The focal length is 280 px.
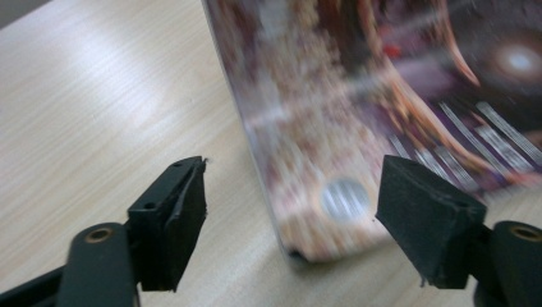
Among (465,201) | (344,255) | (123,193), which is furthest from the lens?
(123,193)

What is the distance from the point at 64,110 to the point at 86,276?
251 mm

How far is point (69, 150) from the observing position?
0.701ft

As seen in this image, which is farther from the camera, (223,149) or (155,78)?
(155,78)

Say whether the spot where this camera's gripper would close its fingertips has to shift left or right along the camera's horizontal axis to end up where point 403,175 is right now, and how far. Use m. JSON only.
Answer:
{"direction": "right", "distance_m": 0.029}

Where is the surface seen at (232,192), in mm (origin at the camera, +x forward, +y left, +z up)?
(163, 23, -23)

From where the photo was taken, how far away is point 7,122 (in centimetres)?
25.3

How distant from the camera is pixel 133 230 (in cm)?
6.5

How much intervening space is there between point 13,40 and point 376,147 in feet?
1.49

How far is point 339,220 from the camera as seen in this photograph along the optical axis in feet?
0.45

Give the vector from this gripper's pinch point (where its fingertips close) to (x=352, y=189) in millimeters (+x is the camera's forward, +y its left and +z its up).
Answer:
(26, -31, -11)

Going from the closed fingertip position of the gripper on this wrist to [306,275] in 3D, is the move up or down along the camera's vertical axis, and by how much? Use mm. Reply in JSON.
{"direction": "down", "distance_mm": 50}

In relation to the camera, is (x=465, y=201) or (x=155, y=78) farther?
(x=155, y=78)

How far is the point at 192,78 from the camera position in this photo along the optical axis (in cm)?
22.8

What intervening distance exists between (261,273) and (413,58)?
6.09 inches

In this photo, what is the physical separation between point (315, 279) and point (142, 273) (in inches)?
3.37

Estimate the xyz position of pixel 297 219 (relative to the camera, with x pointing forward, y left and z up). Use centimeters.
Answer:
(14.4, -1.3, -3.4)

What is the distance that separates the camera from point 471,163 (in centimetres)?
13.5

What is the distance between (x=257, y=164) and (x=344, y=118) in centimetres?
5.8

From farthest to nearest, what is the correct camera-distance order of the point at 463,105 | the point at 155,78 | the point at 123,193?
the point at 155,78, the point at 123,193, the point at 463,105

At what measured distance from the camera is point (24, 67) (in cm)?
30.5

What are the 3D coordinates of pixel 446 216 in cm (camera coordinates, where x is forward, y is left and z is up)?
(6.5, -4.1, -1.5)

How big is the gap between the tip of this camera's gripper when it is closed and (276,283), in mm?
57

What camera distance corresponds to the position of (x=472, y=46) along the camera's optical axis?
0.553ft

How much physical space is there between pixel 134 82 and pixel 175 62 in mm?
40

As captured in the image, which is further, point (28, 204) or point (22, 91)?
point (22, 91)

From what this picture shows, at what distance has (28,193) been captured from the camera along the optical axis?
0.649 feet
